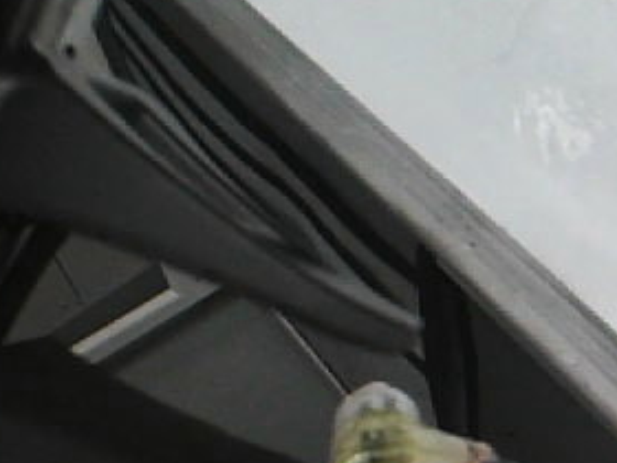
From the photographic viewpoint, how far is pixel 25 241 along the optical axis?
19.9 cm

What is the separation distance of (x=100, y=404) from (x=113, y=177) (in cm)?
4.1

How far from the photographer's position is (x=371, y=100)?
37.0cm

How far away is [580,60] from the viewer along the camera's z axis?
1.023ft

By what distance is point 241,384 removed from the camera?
1.366m

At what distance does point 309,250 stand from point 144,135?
0.030 metres

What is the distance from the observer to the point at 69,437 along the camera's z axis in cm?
16.2

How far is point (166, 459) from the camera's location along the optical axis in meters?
0.165

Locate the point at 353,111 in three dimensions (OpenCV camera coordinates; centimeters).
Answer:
(1.6, -4.2, 37.4)

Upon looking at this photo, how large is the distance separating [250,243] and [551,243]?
0.172 m

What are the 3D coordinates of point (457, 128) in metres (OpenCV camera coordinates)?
(0.047, -0.033, 0.341)

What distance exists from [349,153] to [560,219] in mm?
87

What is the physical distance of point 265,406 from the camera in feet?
4.389

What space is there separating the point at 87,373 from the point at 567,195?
16.6 centimetres

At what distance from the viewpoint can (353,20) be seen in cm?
38.2

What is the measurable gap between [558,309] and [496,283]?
2.3cm

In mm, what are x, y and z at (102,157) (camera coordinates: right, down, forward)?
(-30, -11, 162)

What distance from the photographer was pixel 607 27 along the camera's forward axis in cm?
30.7
